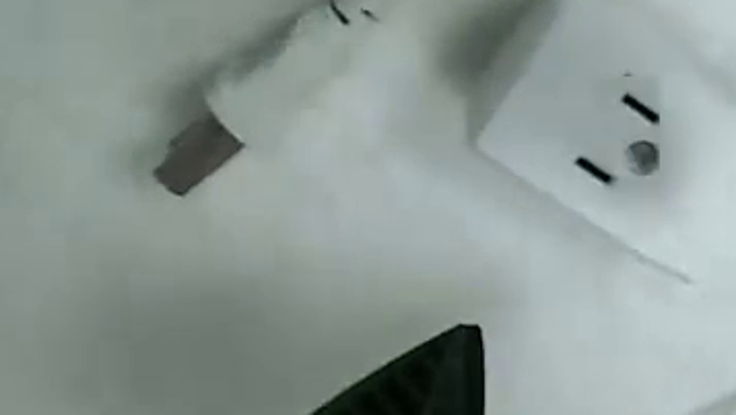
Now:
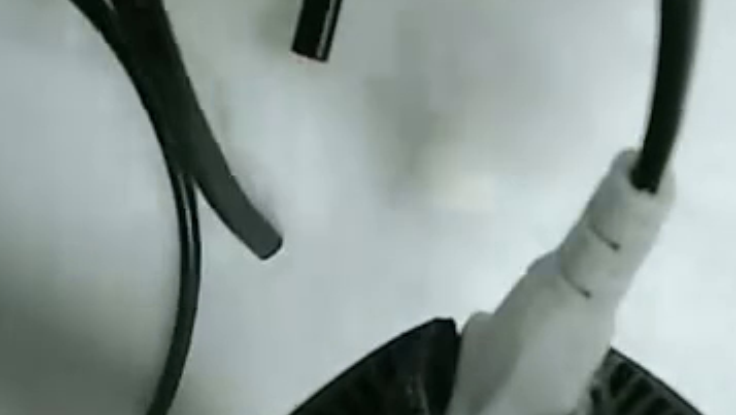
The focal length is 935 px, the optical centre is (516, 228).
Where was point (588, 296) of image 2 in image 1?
moved
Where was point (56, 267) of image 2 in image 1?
out of view
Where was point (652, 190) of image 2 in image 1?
moved
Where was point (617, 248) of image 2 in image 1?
moved
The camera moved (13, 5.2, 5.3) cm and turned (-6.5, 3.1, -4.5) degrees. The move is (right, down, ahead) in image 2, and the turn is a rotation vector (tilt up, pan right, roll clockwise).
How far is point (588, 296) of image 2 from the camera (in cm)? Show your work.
In image 1: it moved, so can't triangulate
Depth by eye ≈ 11.1 cm
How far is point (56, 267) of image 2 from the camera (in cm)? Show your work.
In image 1: out of view, so can't triangulate
Depth by eye ≈ 15.8 cm
